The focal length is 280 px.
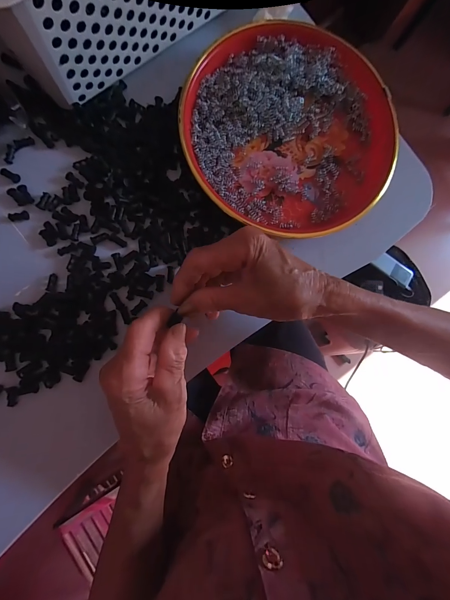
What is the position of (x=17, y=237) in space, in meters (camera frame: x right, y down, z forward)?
(-0.194, -0.059, 0.265)

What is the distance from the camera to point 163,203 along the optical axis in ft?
0.927

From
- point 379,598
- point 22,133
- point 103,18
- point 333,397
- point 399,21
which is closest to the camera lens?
point 379,598

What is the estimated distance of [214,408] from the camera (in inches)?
16.77

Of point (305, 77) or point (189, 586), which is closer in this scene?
point (189, 586)

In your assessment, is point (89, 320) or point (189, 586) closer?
point (189, 586)

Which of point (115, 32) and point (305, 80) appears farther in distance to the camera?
point (305, 80)

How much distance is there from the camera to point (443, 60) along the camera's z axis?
122.8 cm

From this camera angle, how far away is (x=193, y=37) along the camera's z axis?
0.978 ft

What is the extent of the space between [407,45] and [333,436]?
173.1 centimetres

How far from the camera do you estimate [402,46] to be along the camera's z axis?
4.199ft

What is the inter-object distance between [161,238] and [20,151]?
156 millimetres

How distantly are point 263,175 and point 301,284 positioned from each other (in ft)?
0.501

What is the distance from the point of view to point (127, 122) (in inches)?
11.23

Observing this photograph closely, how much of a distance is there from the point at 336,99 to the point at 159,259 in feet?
0.842

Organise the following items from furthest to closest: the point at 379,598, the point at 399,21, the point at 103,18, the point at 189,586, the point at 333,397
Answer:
1. the point at 399,21
2. the point at 333,397
3. the point at 103,18
4. the point at 189,586
5. the point at 379,598

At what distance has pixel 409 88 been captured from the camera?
134.4cm

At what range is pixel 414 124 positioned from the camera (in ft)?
4.587

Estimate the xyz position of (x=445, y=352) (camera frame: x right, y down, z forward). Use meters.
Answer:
(0.179, 0.042, 0.229)

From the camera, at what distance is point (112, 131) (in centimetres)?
28.3

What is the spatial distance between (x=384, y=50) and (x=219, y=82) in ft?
5.174

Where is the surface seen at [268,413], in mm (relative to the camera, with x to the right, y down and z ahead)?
(64, 169, 421)

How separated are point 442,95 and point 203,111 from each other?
159.8 centimetres
